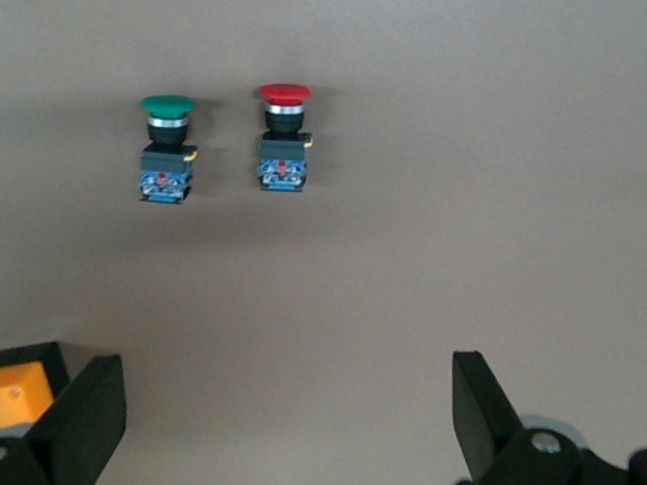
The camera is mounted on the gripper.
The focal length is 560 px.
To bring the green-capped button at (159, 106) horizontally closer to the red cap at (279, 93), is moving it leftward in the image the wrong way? yes
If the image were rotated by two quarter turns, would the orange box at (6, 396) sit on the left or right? right
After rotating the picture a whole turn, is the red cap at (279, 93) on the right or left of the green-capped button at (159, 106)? right
